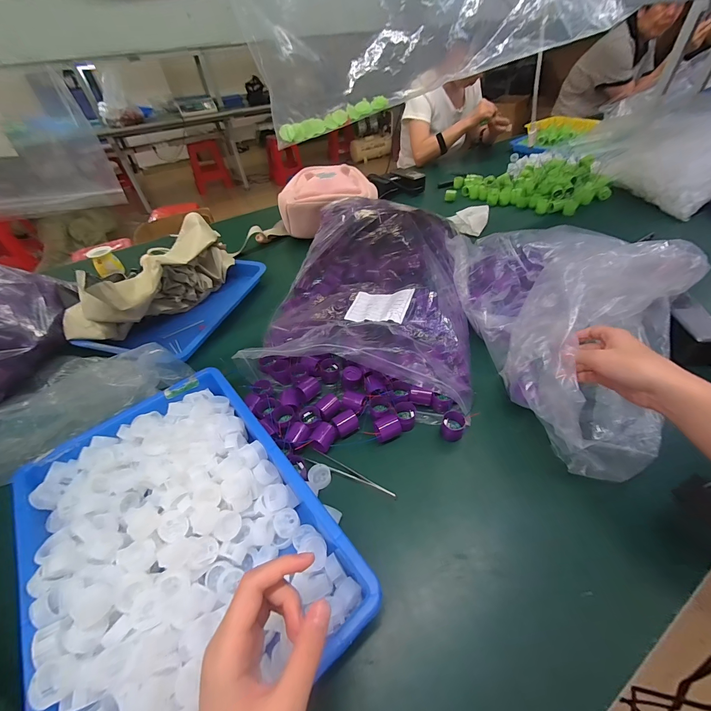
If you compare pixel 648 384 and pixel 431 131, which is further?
pixel 431 131

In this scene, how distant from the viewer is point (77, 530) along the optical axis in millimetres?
320

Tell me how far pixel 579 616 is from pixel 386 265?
0.552 meters

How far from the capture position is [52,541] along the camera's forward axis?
0.321 metres

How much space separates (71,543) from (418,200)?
117.3 centimetres

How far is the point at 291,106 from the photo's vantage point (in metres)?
0.283

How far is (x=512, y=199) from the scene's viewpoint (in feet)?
3.028

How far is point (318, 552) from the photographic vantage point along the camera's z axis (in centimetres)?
31.9

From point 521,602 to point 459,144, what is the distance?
5.264 feet

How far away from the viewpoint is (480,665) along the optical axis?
0.901ft

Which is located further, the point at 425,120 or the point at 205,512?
the point at 425,120

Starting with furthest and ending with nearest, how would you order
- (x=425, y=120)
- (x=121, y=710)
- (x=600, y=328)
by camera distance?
(x=425, y=120), (x=600, y=328), (x=121, y=710)

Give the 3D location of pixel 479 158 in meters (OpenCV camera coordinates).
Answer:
(0.558, -0.884, 1.434)

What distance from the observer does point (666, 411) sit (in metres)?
0.315

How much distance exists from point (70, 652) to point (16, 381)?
18.47 inches

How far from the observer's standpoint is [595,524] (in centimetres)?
34.4

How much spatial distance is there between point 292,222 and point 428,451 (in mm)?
666

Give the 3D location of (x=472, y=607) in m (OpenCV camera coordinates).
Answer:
(0.110, 0.238, 0.301)

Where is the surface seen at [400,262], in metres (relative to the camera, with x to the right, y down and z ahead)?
(0.086, -0.178, 0.614)

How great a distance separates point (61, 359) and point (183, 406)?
328 millimetres

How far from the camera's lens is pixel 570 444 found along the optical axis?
13.55 inches

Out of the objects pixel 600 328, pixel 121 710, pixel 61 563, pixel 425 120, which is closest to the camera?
pixel 121 710
